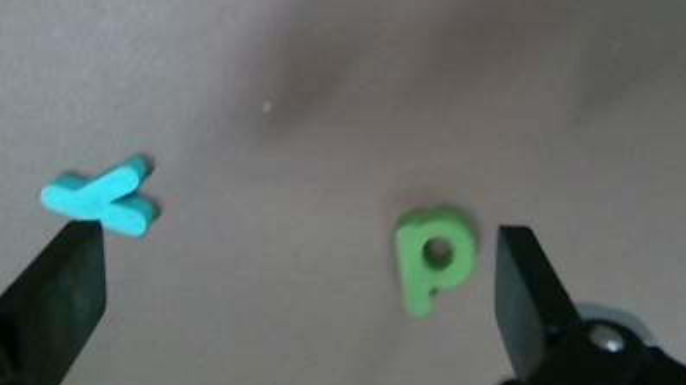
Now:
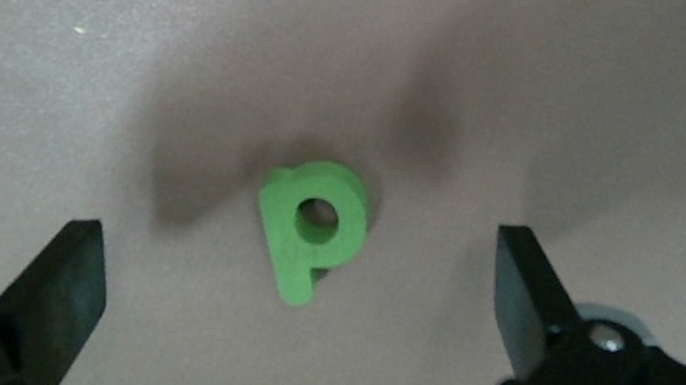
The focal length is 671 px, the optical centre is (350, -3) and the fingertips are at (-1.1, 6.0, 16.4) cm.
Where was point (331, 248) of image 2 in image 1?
[446, 274]
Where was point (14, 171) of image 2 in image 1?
[205, 208]
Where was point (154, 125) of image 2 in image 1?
[316, 177]
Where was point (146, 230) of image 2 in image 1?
[305, 256]
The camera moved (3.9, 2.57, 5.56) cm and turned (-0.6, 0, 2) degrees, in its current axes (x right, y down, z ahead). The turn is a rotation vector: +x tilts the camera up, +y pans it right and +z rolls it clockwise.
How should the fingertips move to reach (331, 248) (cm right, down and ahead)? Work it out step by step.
Same point in image 1: (446, 274)
Lens distortion: small
Corrected for the turn = (446, 274) rotated by (0.6, 0, -2) degrees = (455, 262)
Disparity in x = 455 − 331 = 124 px
Pixels from centre = 455 − 350 = 105 px
Depth = (focal length × move right − pixels from centre × move ahead) ÷ disparity = (671 × 3.9 − 105 × 5.56) ÷ 124 = (2616.9 − 583.8) ÷ 124 = 2033.1 ÷ 124 = 16.4 cm
Right of the camera = (x − centre x) × depth ÷ focal length = (331 − 350) × 16.4 ÷ 671 = -0.5 cm
Down from the camera = (y − centre y) × depth ÷ focal length = (248 − (-3)) × 16.4 ÷ 671 = 6.1 cm
Offset = (right, down, depth) − fingertips = (-0.5, 6.1, 16.4) − (-1.1, 6.0, 16.4) = (0.6, 0.1, 0.0) cm
Between the fingers? yes
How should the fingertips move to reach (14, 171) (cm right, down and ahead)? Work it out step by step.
Same point in image 1: (205, 208)
Lens distortion: small
Corrected for the turn = (205, 208) rotated by (0.6, 0, -2) degrees = (213, 205)
Disparity in x = 213 − 14 = 199 px
Pixels from centre = 213 − 350 = -137 px
Depth = (focal length × move right − pixels from centre × move ahead) ÷ disparity = (671 × 3.9 − (-137) × 5.56) ÷ 199 = (2616.9 − (-761.72)) ÷ 199 = 3378.62 ÷ 199 = 17.0 cm
Right of the camera = (x − centre x) × depth ÷ focal length = (14 − 350) × 17.0 ÷ 671 = -8.5 cm
Down from the camera = (y − centre y) × depth ÷ focal length = (171 − (-3)) × 17.0 ÷ 671 = 4.4 cm
Offset = (right, down, depth) − fingertips = (-8.5, 4.4, 17.0) − (-1.1, 6.0, 16.4) = (-7.4, -1.6, 0.6) cm
Between the fingers? no
